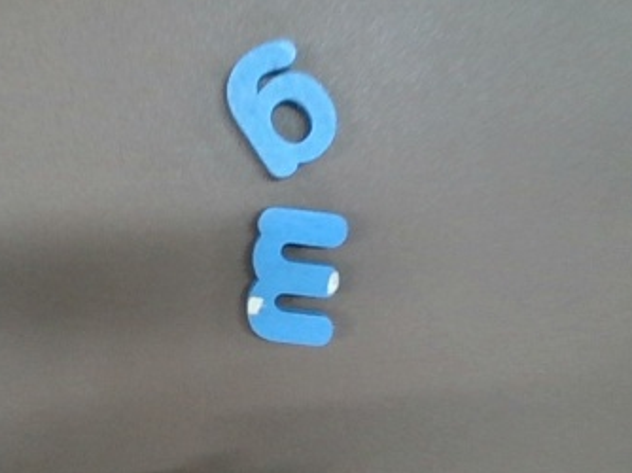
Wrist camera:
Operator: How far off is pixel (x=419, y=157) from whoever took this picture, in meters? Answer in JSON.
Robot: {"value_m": 0.207}
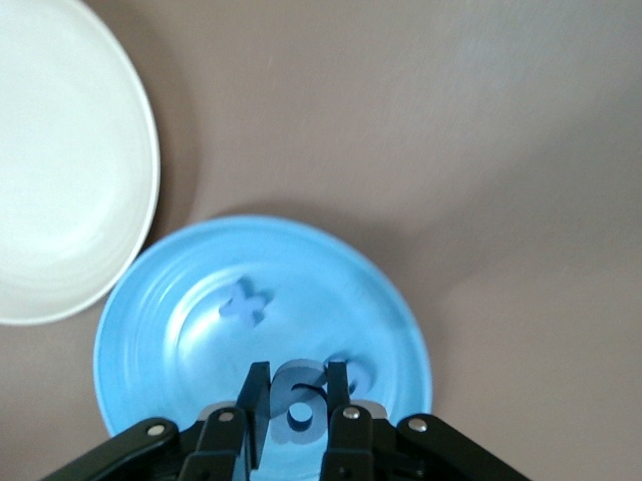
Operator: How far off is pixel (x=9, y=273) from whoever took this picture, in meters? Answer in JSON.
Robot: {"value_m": 0.254}
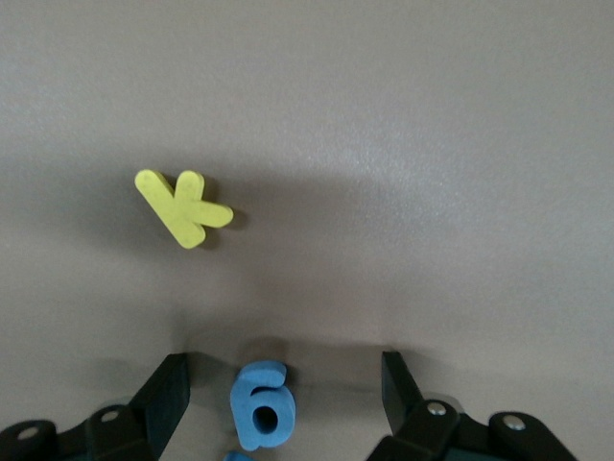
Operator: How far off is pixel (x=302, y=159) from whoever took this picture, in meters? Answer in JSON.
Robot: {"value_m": 0.141}
